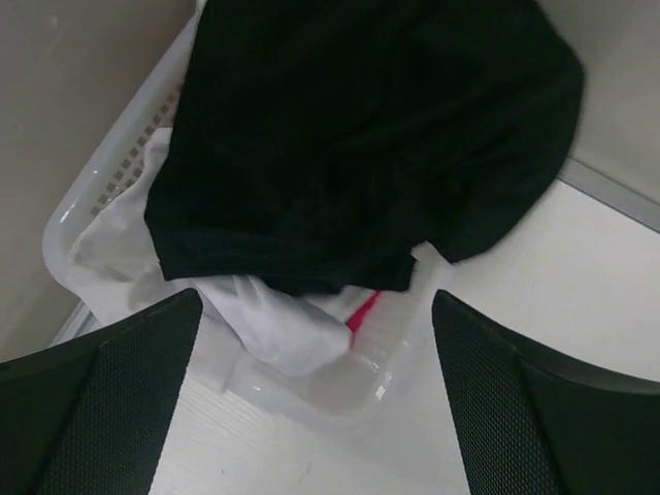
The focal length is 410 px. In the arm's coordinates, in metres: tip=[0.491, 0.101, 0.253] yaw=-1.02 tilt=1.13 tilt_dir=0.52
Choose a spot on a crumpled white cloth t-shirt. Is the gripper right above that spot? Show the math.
Crumpled white cloth t-shirt: pixel (272, 315)
Going straight down, the gripper lands at: (308, 320)
Offset right in the image ≈ -0.023 m
Offset up in the image ≈ 0.002 m
Image right, in the arm's axes = (cos(yaw), sin(yaw)) = (cos(-1.02), sin(-1.02)) = (0.523, -0.852)
Image up, in the arm's axes = (-sin(yaw), cos(yaw)) = (0.852, 0.523)
Move = offset right * image right + offset up * image up = -0.023 * (0.523, -0.852) + 0.002 * (0.852, 0.523) = (-0.010, 0.021) m
New position = tip + move = (0.491, 0.101) + (-0.010, 0.021) = (0.481, 0.122) m
Length of the move = sqrt((-0.010)^2 + 0.021^2) = 0.023 m
Lined up (within 0.02 m)? 0.023 >= 0.02, so no
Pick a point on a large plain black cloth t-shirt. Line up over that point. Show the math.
Large plain black cloth t-shirt: pixel (361, 134)
Going straight down, the gripper lands at: (308, 320)
Offset right in the image ≈ 0.035 m
Offset up in the image ≈ 0.133 m
Image right, in the arm's axes = (cos(yaw), sin(yaw)) = (cos(-1.02), sin(-1.02)) = (0.523, -0.852)
Image up, in the arm's axes = (-sin(yaw), cos(yaw)) = (0.852, 0.523)
Move = offset right * image right + offset up * image up = 0.035 * (0.523, -0.852) + 0.133 * (0.852, 0.523) = (0.132, 0.040) m
New position = tip + move = (0.491, 0.101) + (0.132, 0.040) = (0.623, 0.141) m
Length of the move = sqrt(0.132^2 + 0.040^2) = 0.138 m
Lined up already (within 0.02 m)? 0.138 >= 0.02, so no
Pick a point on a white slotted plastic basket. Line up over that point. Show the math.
White slotted plastic basket: pixel (108, 171)
Going straight down, the gripper lands at: (308, 320)
Offset right in the image ≈ -0.150 m
Offset up in the image ≈ 0.107 m
Image right, in the arm's axes = (cos(yaw), sin(yaw)) = (cos(-1.02), sin(-1.02)) = (0.523, -0.852)
Image up, in the arm's axes = (-sin(yaw), cos(yaw)) = (0.852, 0.523)
Move = offset right * image right + offset up * image up = -0.150 * (0.523, -0.852) + 0.107 * (0.852, 0.523) = (0.013, 0.184) m
New position = tip + move = (0.491, 0.101) + (0.013, 0.184) = (0.504, 0.285) m
Length of the move = sqrt(0.013^2 + 0.184^2) = 0.184 m
Lined up already (within 0.02 m)? 0.184 >= 0.02, so no
